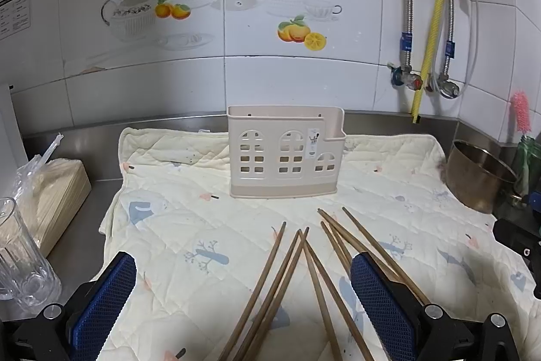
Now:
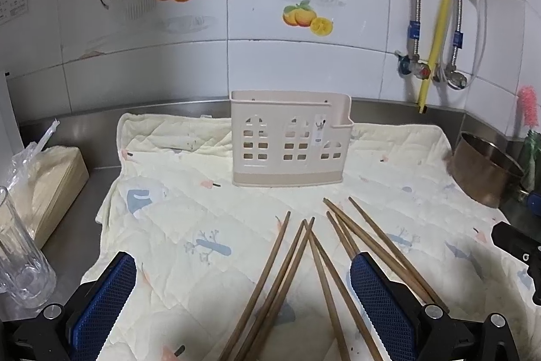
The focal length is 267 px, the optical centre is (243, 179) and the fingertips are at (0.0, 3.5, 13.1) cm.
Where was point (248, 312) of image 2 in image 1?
[245, 317]
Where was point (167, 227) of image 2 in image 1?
[167, 238]
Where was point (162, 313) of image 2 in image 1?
[163, 318]
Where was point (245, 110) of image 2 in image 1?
[242, 125]
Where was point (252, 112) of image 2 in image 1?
[248, 127]
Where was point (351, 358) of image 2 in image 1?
[344, 360]
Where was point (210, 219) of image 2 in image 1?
[209, 230]
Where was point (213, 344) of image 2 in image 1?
[211, 347]
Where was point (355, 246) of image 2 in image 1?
[348, 255]
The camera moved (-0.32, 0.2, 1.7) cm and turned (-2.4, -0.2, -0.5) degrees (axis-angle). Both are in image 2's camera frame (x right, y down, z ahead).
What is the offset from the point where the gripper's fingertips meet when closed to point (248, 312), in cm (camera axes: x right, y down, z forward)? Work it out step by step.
Same point in image 1: (245, 317)
Lens distortion: too large to triangulate
Depth ≈ 24.6 cm
Right of the camera ≈ 0.6 cm
Down from the camera ≈ 13.4 cm
Offset = (right, down, depth) - fingertips = (0.6, 13.4, 24.6) - (0.0, 3.5, 13.1) = (0.6, 9.9, 11.5) cm
Between the fingers? no
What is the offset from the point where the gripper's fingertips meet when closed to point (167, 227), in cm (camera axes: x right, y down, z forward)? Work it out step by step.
Same point in image 1: (167, 238)
Lens distortion: small
Corrected for the turn = (167, 238) rotated by (2.4, 0.2, 0.5) degrees = (168, 226)
Disparity in x = 168 - 167 = 1 px, too small to triangulate
Depth ≈ 34.8 cm
Right of the camera ≈ -10.3 cm
Down from the camera ≈ 6.5 cm
Offset = (right, down, depth) - fingertips = (-10.3, 6.5, 34.8) - (0.0, 3.5, 13.1) = (-10.3, 3.0, 21.7) cm
Between the fingers? no
